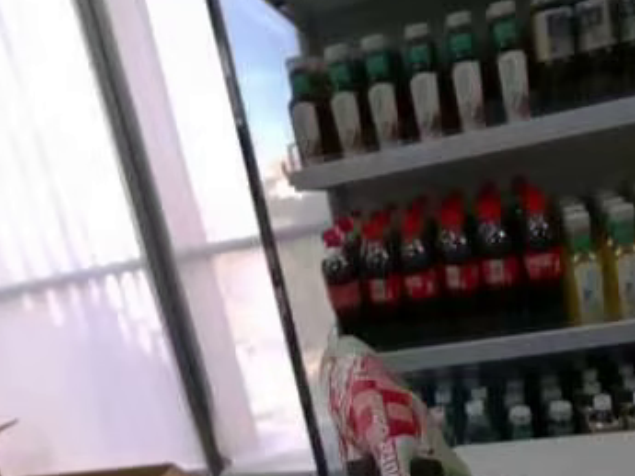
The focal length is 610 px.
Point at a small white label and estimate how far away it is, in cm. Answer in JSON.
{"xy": [466, 72], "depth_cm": 100.9}
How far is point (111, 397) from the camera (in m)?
2.145
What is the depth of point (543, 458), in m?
0.544
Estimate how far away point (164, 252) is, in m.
1.913
